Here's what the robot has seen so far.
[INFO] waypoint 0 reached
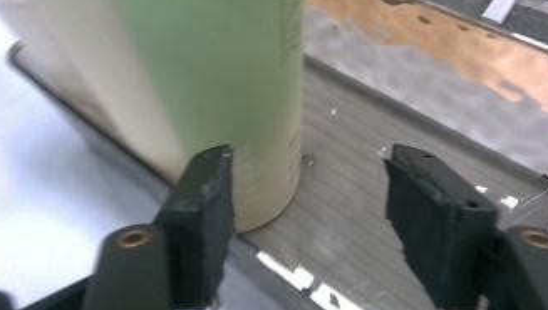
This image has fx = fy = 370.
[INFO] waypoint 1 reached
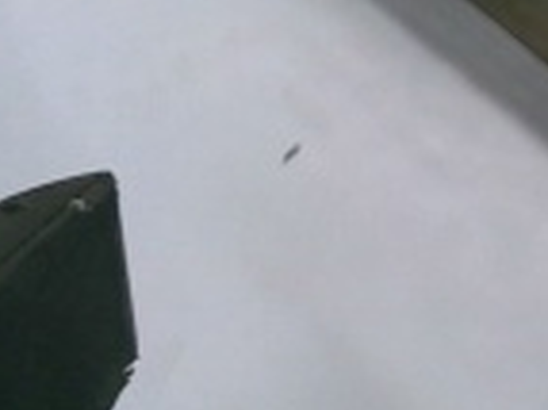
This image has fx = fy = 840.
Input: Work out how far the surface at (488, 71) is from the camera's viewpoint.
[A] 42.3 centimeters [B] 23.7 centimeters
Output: [B]
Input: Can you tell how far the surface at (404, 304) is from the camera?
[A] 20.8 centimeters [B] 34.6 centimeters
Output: [A]
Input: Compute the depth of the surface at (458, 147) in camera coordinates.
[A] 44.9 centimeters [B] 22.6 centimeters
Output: [B]
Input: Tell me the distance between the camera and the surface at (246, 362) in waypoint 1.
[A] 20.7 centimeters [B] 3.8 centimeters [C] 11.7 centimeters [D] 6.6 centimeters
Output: [A]
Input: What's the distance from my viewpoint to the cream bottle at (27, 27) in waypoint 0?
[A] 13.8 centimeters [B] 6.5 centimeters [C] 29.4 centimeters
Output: [A]
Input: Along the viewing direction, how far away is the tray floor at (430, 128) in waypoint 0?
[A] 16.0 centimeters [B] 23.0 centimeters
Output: [B]
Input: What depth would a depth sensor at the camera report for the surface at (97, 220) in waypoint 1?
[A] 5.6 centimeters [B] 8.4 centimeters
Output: [B]
